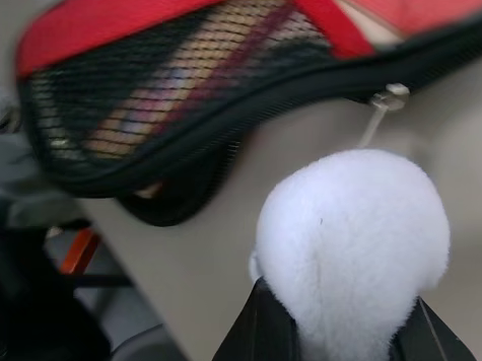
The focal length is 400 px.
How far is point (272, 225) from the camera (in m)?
0.072
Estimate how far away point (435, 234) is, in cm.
7.0
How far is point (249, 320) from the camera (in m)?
0.070
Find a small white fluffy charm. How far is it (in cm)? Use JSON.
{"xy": [354, 231], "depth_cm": 6.5}
